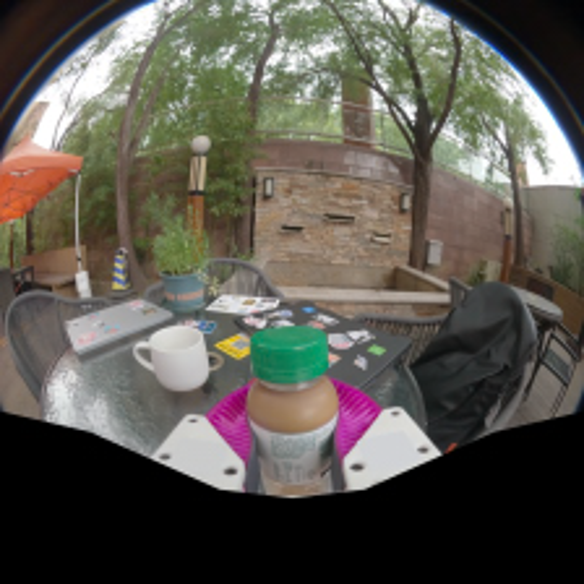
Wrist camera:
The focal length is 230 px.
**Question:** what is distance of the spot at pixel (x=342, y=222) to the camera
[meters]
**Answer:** ~3.32 m.

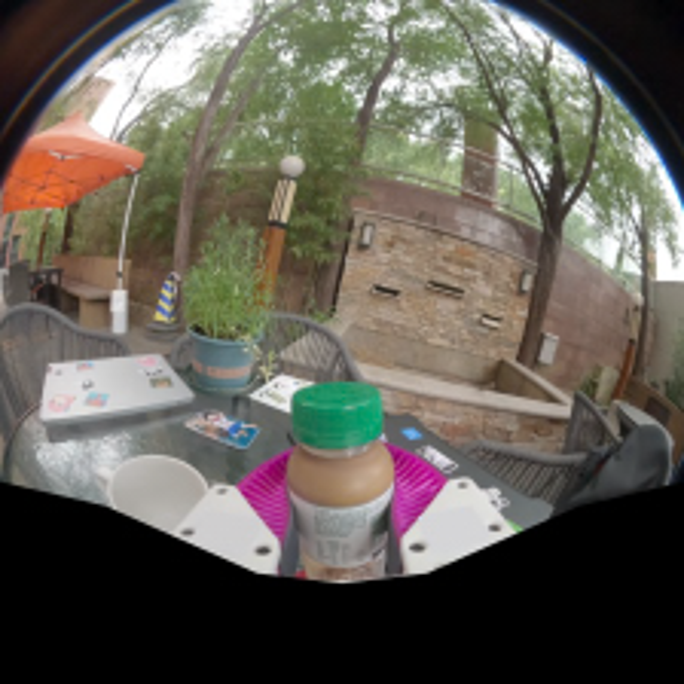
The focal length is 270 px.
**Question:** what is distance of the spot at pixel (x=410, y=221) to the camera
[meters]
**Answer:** ~2.95 m.

